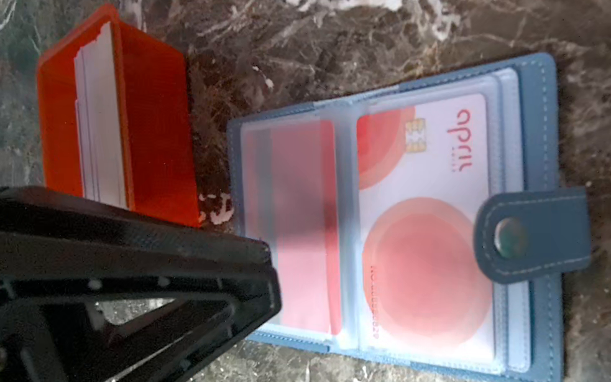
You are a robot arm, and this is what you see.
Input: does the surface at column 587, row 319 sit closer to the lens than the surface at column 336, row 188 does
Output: Yes.
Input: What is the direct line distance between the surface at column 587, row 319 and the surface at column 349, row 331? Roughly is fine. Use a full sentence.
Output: The surface at column 349, row 331 lies at a distance from the surface at column 587, row 319 of about 0.09 m.
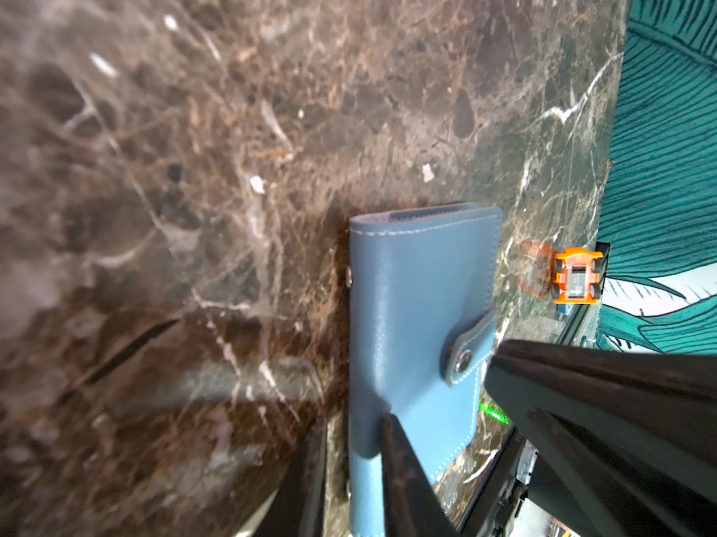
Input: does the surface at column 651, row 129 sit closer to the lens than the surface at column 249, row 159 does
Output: No.
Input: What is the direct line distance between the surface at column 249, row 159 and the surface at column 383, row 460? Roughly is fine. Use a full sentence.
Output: The surface at column 383, row 460 lies at a distance from the surface at column 249, row 159 of about 0.08 m.
